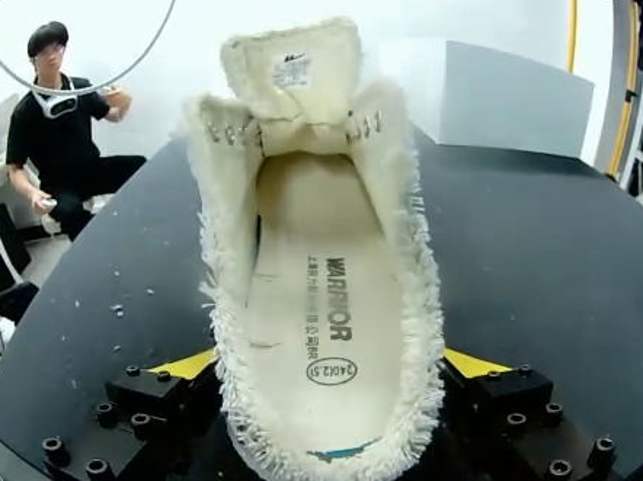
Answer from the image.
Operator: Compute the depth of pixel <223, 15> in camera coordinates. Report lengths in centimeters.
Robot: 111.9
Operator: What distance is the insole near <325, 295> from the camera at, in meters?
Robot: 0.128
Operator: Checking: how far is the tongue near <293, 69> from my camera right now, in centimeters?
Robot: 16.6
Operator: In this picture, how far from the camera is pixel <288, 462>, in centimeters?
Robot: 7.0
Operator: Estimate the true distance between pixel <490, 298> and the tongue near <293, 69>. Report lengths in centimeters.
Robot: 17.7
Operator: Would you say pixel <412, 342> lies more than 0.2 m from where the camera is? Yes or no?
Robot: No.
